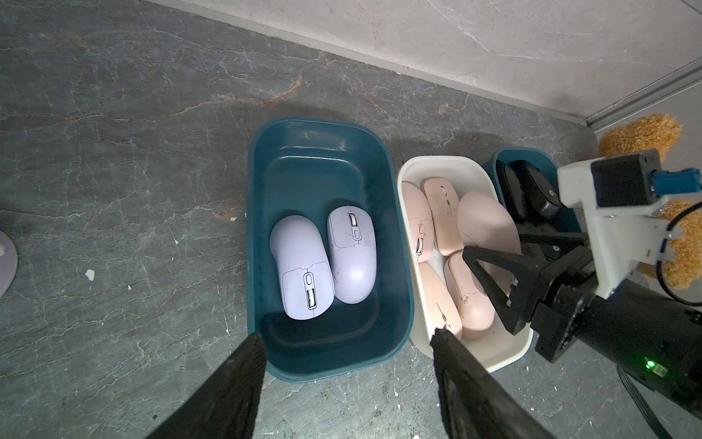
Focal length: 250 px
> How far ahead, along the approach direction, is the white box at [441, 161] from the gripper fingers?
About 27.4 cm along the axis.
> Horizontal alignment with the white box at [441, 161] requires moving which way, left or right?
Right.
